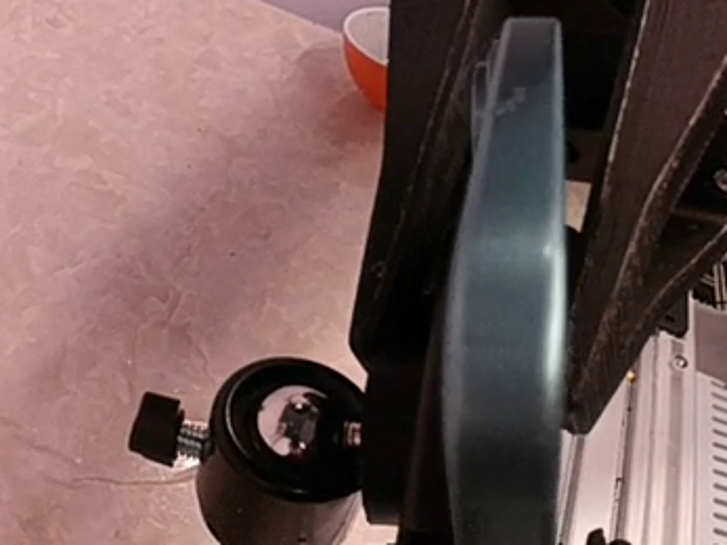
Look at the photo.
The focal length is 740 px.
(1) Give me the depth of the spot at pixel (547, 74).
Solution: 7.6 centimeters
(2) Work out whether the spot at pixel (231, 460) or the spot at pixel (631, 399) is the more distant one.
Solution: the spot at pixel (631, 399)
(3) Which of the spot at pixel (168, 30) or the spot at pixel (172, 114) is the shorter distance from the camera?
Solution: the spot at pixel (172, 114)
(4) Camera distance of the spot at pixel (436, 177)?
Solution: 11.8 centimeters
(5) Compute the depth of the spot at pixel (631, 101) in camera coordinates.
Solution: 10.4 centimeters
